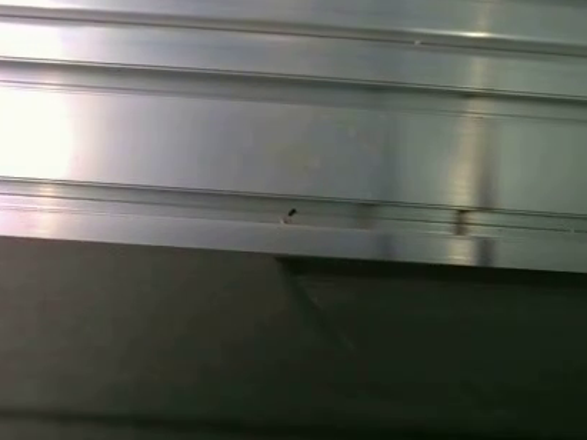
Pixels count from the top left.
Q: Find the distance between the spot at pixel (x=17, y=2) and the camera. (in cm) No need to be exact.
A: 18 cm
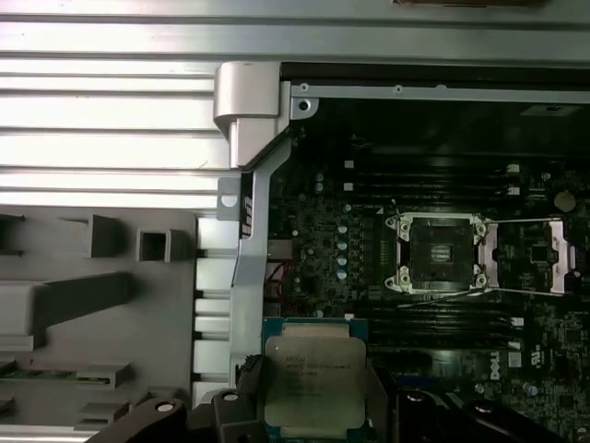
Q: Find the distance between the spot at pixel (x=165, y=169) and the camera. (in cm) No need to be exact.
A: 36 cm
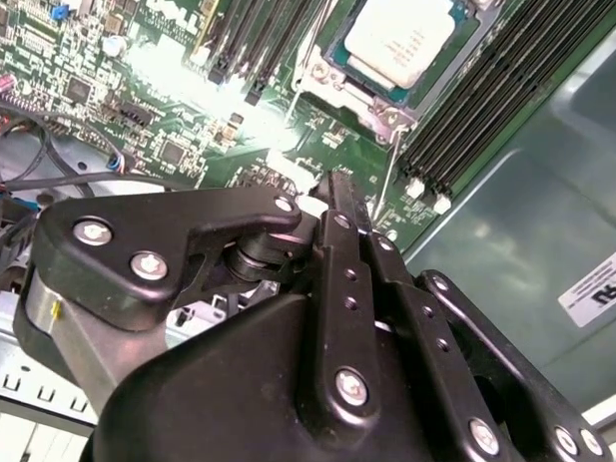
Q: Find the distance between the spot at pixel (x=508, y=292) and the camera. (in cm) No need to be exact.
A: 19 cm
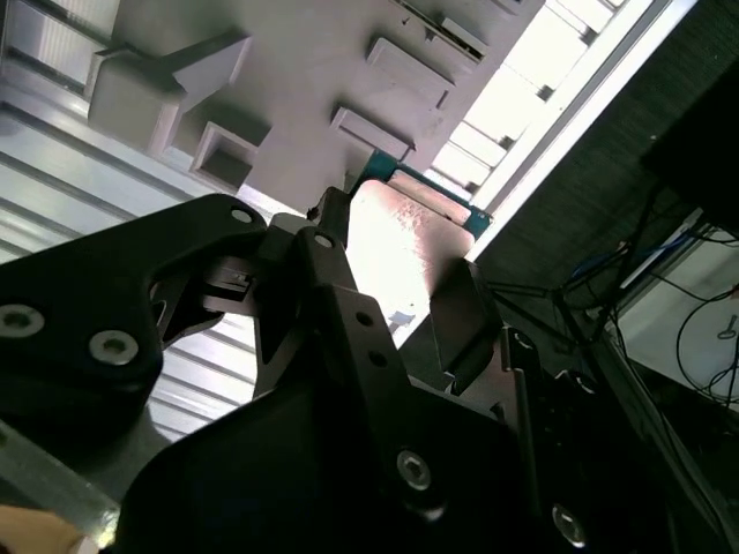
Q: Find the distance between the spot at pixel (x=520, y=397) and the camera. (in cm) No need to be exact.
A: 9 cm
